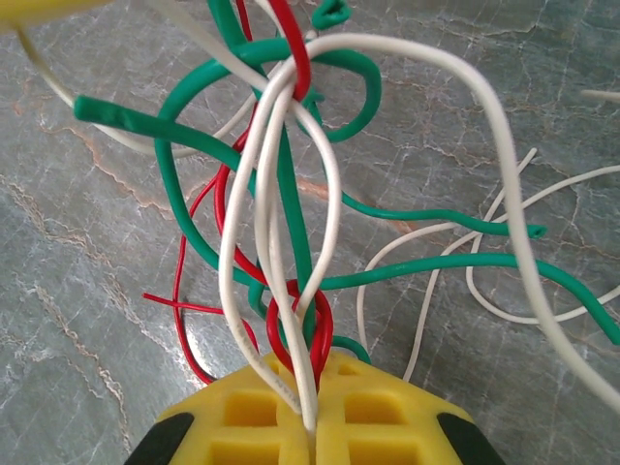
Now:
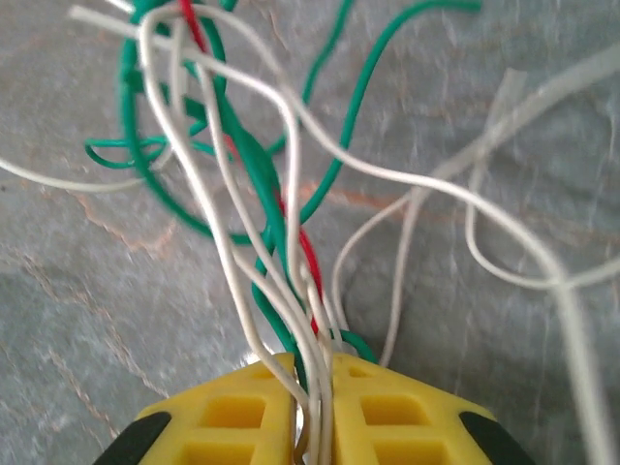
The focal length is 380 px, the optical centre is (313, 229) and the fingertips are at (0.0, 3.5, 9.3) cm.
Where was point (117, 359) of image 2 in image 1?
[114, 305]
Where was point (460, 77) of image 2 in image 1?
[475, 132]
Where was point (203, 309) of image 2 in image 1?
[213, 275]
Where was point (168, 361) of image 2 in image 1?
[169, 316]
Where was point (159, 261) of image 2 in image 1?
[171, 222]
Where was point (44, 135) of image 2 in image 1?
[48, 66]
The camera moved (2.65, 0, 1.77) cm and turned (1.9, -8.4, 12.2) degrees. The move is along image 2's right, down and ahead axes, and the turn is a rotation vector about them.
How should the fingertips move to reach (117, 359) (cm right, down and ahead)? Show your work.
Same point in image 1: (114, 305)
Lens distortion: small
With the camera's turn undone = (114, 305) rotated by (-1.9, 8.4, -12.2) degrees = (199, 346)
Parallax in x = 199 - 117 = 82 px
Pixels from centre = 199 - 313 = -114 px
Depth = (focal length * move right - pixels from centre * move ahead) / parallax = (380 * 2.65 - (-114) * 1.77) / 82 = (1007 - (-201.78)) / 82 = 1208.78 / 82 = 14.7 cm
Right of the camera = (x - centre x) * depth / focal length = (117 - 313) * 14.7 / 380 = -7.6 cm
Down from the camera = (y - centre y) * depth / focal length = (359 - 229) * 14.7 / 380 = 5.0 cm
From the fingertips = (right, down, depth) - fingertips = (-7.6, 5.0, 14.7) - (0.0, 3.5, 9.3) = (-7.6, 1.5, 5.4) cm
If I closed now, would that point be between the fingertips? no
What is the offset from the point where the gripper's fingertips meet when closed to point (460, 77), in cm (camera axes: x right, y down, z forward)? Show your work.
Same point in image 1: (475, 132)
Lens distortion: small
With the camera's turn undone = (475, 132) rotated by (-1.9, 8.4, -12.2) degrees = (518, 99)
Parallax in x = 518 - 460 = 58 px
Pixels from centre = 518 - 313 = 205 px
Depth = (focal length * move right - pixels from centre * move ahead) / parallax = (380 * 2.65 - 205 * 1.77) / 58 = (1007 - 362.85) / 58 = 644.15 / 58 = 11.1 cm
Right of the camera = (x - centre x) * depth / focal length = (460 - 313) * 11.1 / 380 = 4.3 cm
Down from the camera = (y - centre y) * depth / focal length = (77 - 229) * 11.1 / 380 = -4.4 cm
From the fingertips = (right, down, depth) - fingertips = (4.3, -4.4, 11.1) - (0.0, 3.5, 9.3) = (4.3, -7.9, 1.8) cm
If I closed now, would that point be between the fingertips? no
